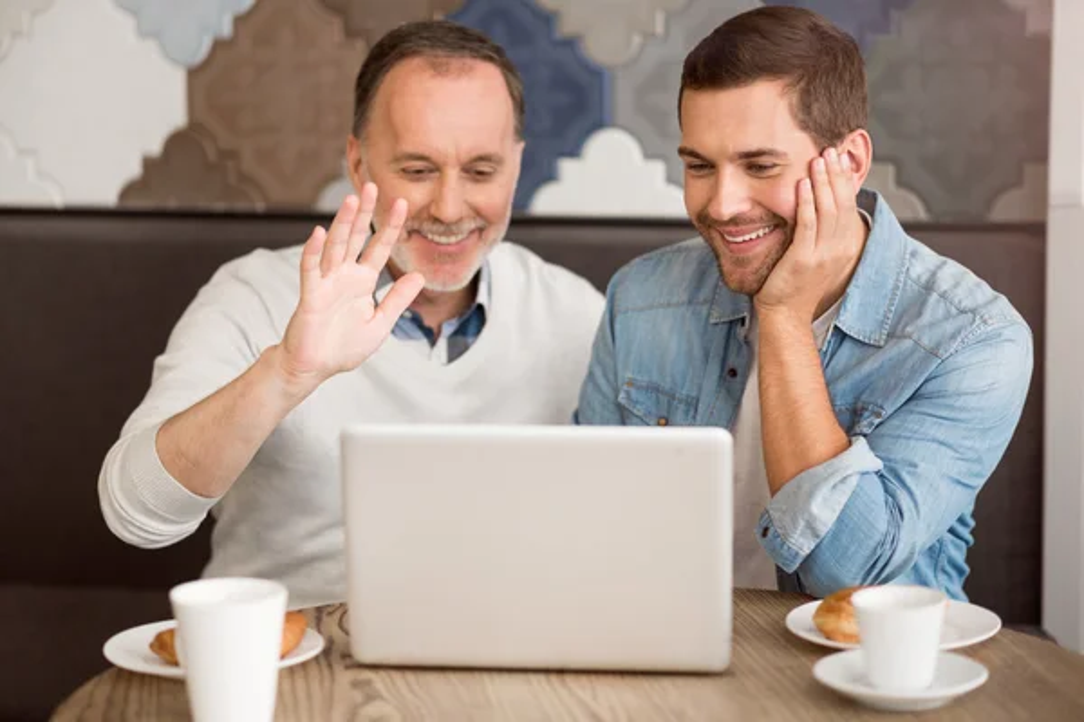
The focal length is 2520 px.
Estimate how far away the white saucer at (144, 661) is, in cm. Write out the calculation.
Endpoints: (105, 643), (321, 652)
Real size ≈ 18.9 cm
Size in the image = √((321 − 105)² + (652 − 643)²) = 216 px
Depth = focal length × real size / size in the image = 2520 × 18.9 / 216 = 220.5 cm
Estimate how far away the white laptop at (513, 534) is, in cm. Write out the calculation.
Endpoints: (345, 549), (732, 549)
Real size ≈ 32.3 cm
Size in the image = 732 − 345 = 387 px
Depth = focal length × real size / size in the image = 2520 × 32.3 / 387 = 210.3 cm
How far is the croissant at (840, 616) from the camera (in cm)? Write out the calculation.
Endpoints: (848, 587), (848, 645)
Real size ≈ 5.1 cm
Size in the image = 645 − 587 = 58 px
Depth = focal length × real size / size in the image = 2520 × 5.1 / 58 = 221.6 cm
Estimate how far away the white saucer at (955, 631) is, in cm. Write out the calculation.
Endpoints: (785, 625), (1001, 625)
Real size ≈ 19.3 cm
Size in the image = 1001 − 785 = 216 px
Depth = focal length × real size / size in the image = 2520 × 19.3 / 216 = 225.2 cm
